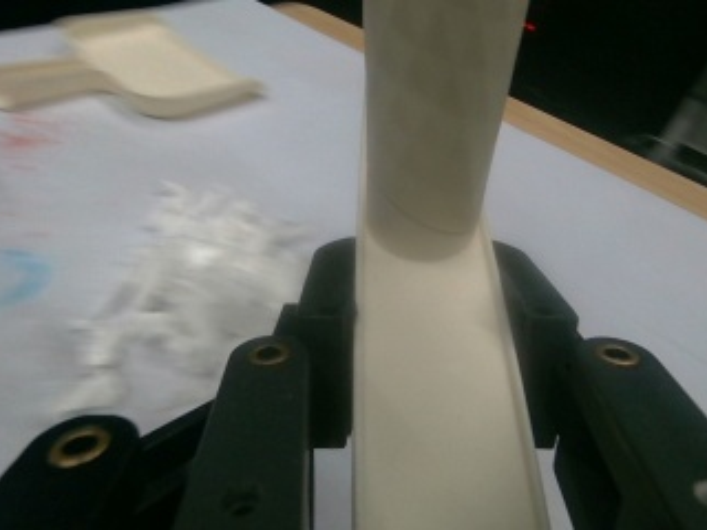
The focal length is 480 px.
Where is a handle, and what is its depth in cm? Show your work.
Position in the image: (7, 87)
Edges: (36, 63), (40, 103)
Size in pixels = sqrt((40 - 36)**2 + (103 - 63)**2) = 40 px
True size ~ 3.0 cm
Depth = focal length * true size / size in pixels = 480 * 3.0 / 40 = 36.0 cm
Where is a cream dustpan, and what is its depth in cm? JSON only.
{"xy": [135, 62], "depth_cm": 41.5}
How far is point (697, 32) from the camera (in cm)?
133.0
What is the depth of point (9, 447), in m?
0.184
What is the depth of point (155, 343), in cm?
22.3
